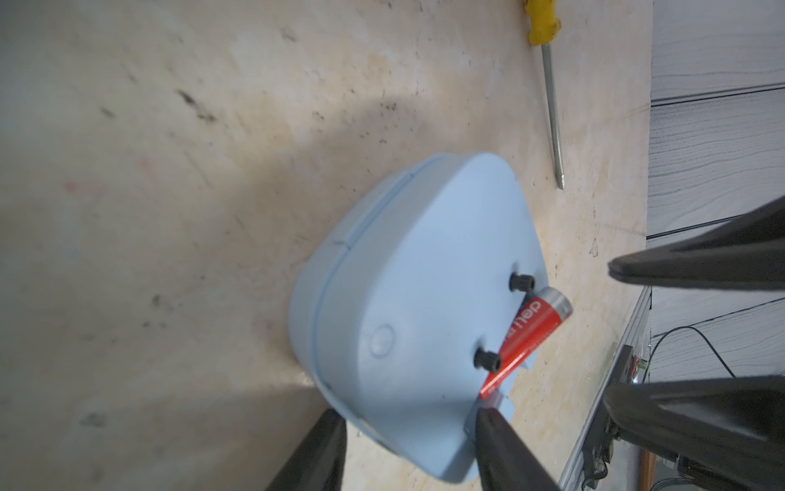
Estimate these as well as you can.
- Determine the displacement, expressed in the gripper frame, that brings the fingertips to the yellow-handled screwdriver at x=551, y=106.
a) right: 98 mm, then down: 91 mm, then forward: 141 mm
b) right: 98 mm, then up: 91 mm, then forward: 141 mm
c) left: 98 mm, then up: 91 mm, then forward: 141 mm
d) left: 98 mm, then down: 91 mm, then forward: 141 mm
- b)
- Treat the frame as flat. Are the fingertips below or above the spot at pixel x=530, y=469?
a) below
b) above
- b)
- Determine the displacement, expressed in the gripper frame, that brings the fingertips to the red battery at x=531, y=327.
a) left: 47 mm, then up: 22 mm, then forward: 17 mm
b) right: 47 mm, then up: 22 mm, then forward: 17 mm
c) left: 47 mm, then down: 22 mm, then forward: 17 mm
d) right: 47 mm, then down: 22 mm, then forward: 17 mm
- b)
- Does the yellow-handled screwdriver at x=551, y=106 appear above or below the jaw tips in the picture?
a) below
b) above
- b)
